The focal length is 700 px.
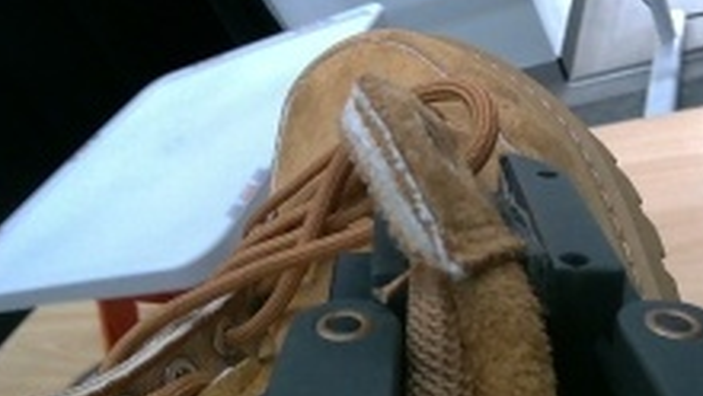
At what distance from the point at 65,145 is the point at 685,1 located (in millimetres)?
1651

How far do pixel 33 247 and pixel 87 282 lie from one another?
0.09 metres

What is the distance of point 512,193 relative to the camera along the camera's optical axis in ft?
0.34

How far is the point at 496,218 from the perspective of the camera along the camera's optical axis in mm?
90

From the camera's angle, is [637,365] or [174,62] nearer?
[637,365]

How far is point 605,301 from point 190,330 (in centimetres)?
10.8

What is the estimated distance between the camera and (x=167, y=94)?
0.56 meters

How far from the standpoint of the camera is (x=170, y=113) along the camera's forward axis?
1.687 feet

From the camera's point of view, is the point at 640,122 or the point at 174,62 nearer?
the point at 640,122

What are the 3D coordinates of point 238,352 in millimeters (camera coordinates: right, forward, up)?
(-25, 162, -35)

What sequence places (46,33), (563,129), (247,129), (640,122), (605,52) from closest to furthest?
(563,129)
(247,129)
(640,122)
(46,33)
(605,52)

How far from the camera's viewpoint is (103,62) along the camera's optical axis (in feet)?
5.36

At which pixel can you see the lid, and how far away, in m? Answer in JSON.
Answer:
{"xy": [148, 186], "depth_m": 0.415}

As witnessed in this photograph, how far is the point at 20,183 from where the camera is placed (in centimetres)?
150.5

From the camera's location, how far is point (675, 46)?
166.2cm

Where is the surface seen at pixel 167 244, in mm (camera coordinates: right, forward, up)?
(-86, 337, -22)

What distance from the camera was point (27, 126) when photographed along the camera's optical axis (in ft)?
5.02

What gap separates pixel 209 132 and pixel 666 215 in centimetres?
29.4
